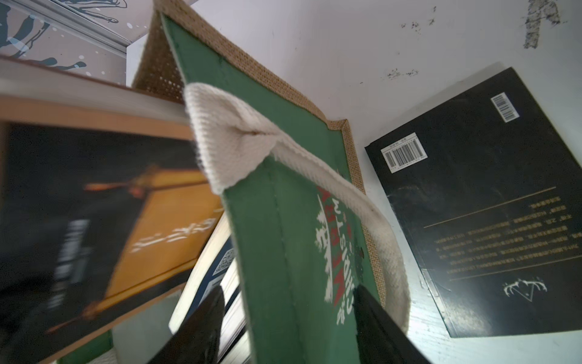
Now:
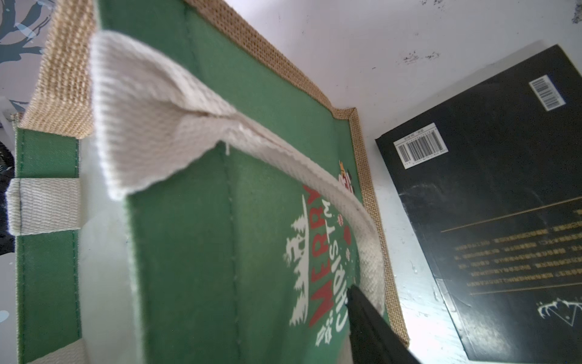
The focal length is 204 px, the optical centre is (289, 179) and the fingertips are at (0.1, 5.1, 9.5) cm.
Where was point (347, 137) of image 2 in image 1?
[340, 145]
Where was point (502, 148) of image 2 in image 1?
[471, 154]
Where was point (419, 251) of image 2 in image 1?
[406, 245]
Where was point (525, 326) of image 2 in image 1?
[494, 304]
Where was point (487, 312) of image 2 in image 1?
[464, 295]
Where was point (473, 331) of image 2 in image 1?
[453, 312]
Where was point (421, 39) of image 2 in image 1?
[402, 57]
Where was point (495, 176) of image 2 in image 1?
[466, 178]
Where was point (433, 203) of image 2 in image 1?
[416, 202]
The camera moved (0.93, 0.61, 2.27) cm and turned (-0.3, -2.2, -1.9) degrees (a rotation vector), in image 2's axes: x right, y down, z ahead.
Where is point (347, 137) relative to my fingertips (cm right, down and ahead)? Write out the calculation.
Same point in image 1: (340, 145)
Lens distortion: small
Corrected for the turn = (340, 145) rotated by (0.3, 2.2, 1.9) degrees = (350, 145)
Parallax in y = 145 - 137 = 8 px, too small to triangulate
Depth by eye ~ 23.6 cm
Right of the camera ~ 6.8 cm
Down from the camera ~ -4.6 cm
Offset = (right, down, depth) - fingertips = (6.8, -4.6, 23.6) - (0.1, 5.1, 9.5) = (6.7, -9.7, 14.1) cm
Between the fingers? no
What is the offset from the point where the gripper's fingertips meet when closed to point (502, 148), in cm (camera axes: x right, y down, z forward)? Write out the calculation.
Same point in image 1: (471, 154)
Lens distortion: small
Corrected for the turn = (471, 154) rotated by (0.3, 2.2, 1.9) degrees = (486, 158)
Parallax in x = 486 - 502 = -16 px
Pixels from centre = 486 - 289 = 197 px
Depth = (focal length * move right - pixels from centre * move ahead) / parallax = (204 * 0.93 - 197 * 2.27) / (-16) = (189.72 - 447.19) / (-16) = -257.47 / (-16) = 16.1 cm
Right of the camera ~ 16.9 cm
Down from the camera ~ -2.3 cm
Offset = (right, down, depth) - fingertips = (16.9, -2.3, 16.1) - (0.1, 5.1, 9.5) = (16.8, -7.4, 6.6) cm
Between the fingers? no
